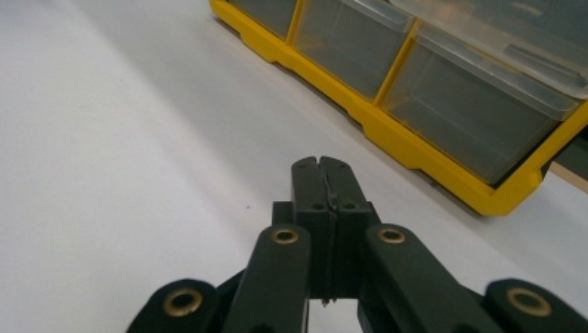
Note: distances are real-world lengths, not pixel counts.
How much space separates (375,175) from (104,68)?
24.1 centimetres

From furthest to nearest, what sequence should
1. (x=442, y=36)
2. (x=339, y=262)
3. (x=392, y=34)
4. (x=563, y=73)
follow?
(x=392, y=34) → (x=442, y=36) → (x=563, y=73) → (x=339, y=262)

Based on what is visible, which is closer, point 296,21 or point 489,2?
point 489,2

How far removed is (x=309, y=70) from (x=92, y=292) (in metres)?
0.262

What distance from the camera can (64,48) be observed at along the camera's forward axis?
266 mm

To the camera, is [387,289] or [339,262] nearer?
[387,289]

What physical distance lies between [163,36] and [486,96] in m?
0.306

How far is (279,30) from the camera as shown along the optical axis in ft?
1.134

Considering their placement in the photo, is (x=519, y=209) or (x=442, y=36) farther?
(x=519, y=209)

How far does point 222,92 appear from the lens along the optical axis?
11.34 inches

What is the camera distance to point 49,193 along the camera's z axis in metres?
0.169

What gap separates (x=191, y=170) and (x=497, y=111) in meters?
0.215

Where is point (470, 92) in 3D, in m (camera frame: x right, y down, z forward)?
(0.129, -0.054, 0.235)

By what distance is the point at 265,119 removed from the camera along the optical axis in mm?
277

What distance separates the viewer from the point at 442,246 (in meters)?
0.226

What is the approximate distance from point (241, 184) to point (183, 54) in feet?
0.585

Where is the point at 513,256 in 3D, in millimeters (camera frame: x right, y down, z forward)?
(163, 67, 239)

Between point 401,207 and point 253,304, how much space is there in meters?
0.209

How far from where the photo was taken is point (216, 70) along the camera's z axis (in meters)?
0.314

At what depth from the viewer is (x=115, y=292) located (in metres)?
0.144

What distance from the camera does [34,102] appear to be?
0.212m

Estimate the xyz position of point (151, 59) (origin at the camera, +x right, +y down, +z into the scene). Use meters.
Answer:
(-0.131, -0.098, 0.292)

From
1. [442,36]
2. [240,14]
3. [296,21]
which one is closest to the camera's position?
[442,36]
